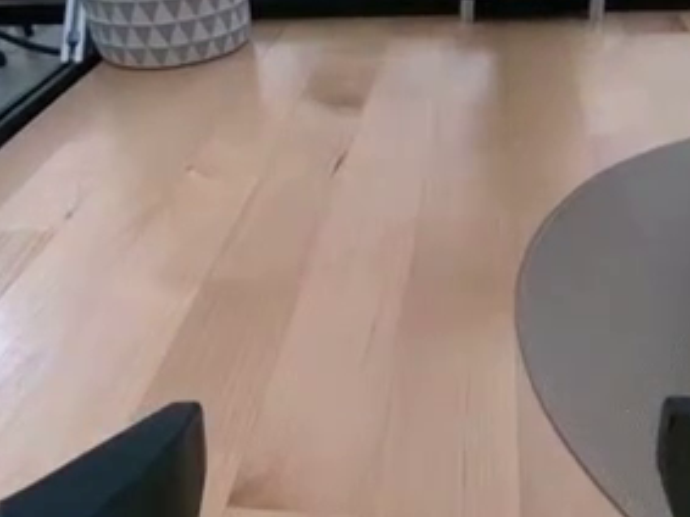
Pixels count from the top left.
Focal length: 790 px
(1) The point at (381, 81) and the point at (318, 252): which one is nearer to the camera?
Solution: The point at (318, 252).
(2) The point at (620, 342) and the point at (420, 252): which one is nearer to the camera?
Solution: The point at (620, 342).
